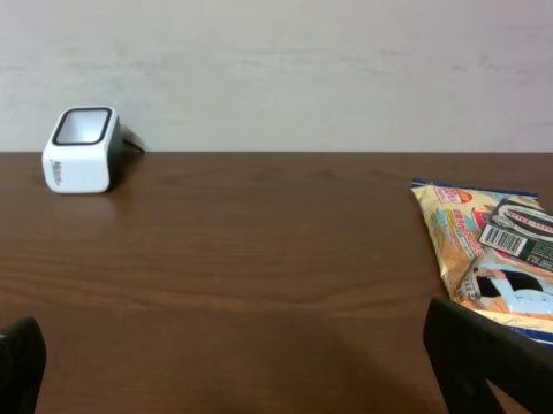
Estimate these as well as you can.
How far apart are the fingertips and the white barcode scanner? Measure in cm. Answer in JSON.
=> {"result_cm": 44.2}
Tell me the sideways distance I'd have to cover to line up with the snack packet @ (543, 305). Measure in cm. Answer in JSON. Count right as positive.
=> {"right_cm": 23.7}
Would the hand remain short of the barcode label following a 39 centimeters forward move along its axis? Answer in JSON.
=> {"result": false}
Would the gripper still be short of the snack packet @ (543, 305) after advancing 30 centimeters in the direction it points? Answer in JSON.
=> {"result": false}
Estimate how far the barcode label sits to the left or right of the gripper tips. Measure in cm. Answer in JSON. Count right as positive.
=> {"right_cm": 23.7}
